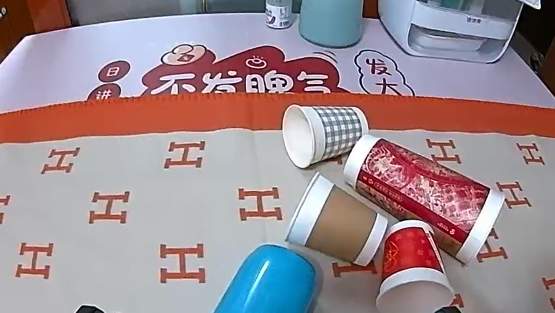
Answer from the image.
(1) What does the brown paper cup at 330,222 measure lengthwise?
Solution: About 3 inches.
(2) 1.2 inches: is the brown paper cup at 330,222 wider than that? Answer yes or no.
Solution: Yes
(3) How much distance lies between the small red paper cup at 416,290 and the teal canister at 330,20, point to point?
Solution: The distance is about 19 inches.
